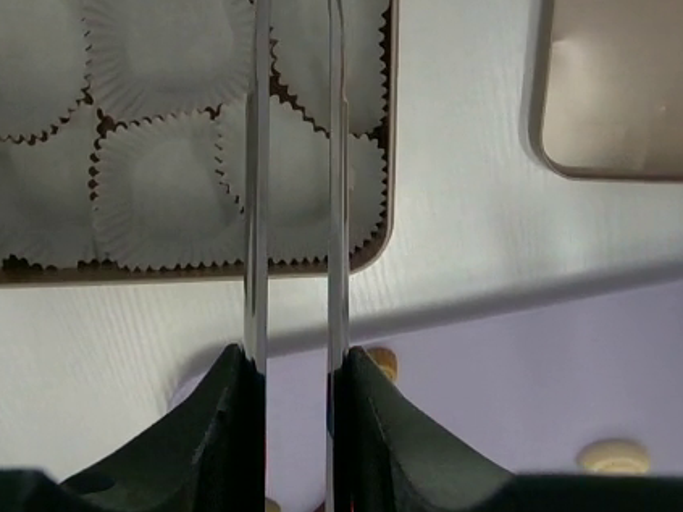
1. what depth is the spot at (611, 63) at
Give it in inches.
11.5 inches
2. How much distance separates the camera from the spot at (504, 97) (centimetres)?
29.4 centimetres
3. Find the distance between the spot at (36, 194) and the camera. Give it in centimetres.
27.4 centimetres
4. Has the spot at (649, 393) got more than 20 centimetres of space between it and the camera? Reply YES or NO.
YES
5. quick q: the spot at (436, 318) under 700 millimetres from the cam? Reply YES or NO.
YES
